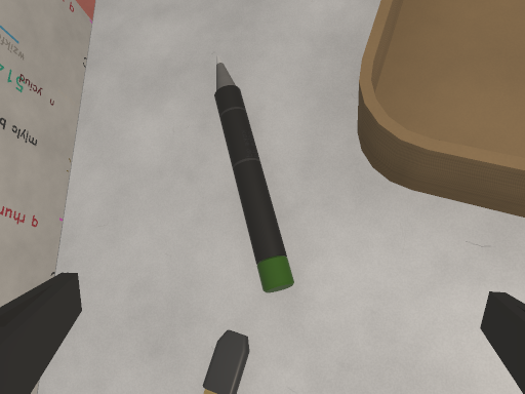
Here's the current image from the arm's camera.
### From the camera, how far is the marker at pixel 251,186? Say it as you would aloud.
twenty centimetres

### remaining TCP advance to the USB stick at pixel 227,364? Say it as you would aloud.
five centimetres

### need to line the fingers up with the marker at pixel 251,186, which way, left or right?
left

### How far left or right should I steer the arm to line up with the USB stick at pixel 227,364? Say it as you would aloud.
two centimetres left

### gap between jaw tips and point 240,240? Say it as you would aloud.
ten centimetres

### Sideways, where's point 406,205 compared to the fingertips? Say it as you would aloud.
six centimetres right

### gap between jaw tips and point 251,13? Say it as you would aloud.
twenty centimetres

### Where is the USB stick at pixel 227,364 vertically relative to where my hand is pointing, in the wrist camera image? Say it as you would aloud.
seven centimetres down

